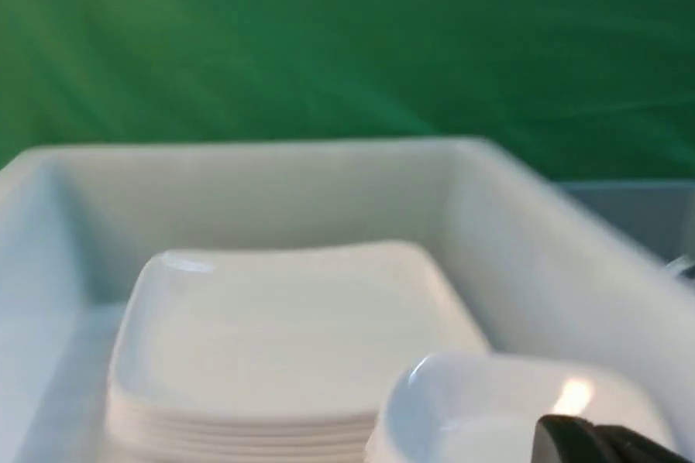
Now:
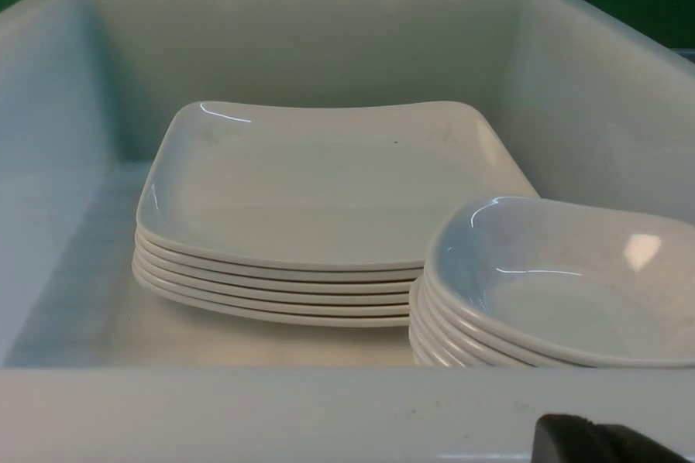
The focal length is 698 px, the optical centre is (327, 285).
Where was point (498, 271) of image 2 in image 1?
[445, 424]
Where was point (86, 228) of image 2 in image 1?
[60, 376]
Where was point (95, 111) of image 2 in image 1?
[69, 262]
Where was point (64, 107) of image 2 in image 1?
[42, 266]
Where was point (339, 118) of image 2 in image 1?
[298, 259]
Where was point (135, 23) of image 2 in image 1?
[108, 181]
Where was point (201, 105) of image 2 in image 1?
[169, 254]
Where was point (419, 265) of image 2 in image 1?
[375, 414]
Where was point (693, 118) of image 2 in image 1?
[604, 278]
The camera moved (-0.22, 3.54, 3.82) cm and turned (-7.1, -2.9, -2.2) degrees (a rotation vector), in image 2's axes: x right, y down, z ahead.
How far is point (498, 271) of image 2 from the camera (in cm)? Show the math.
Match in image 1: (445, 424)
Lens distortion: small
Without the rotation = (445, 424) rotated by (7.1, 2.9, 2.2) degrees = (476, 342)
Disparity in y = 342 − 271 = 71 px
Pixels from centre = 342 − 285 = 57 px
Depth = (focal length × move down − pixels from centre × move ahead) / disparity = (698 × 3.54 − 57 × 3.82) / 71 = (2470.92 − 217.74) / 71 = 2253.18 / 71 = 31.7 cm
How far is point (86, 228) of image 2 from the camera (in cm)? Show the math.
Match in image 1: (60, 376)
Lens distortion: small
Without the rotation = (60, 376) rotated by (7.1, 2.9, 2.2) degrees = (100, 279)
Disparity in y = 279 − 228 = 51 px
Pixels from centre = 279 − 285 = -6 px
Depth = (focal length × move down − pixels from centre × move ahead) / disparity = (698 × 3.54 − (-6) × 3.82) / 51 = (2470.92 − (-22.92)) / 51 = 2493.84 / 51 = 48.9 cm
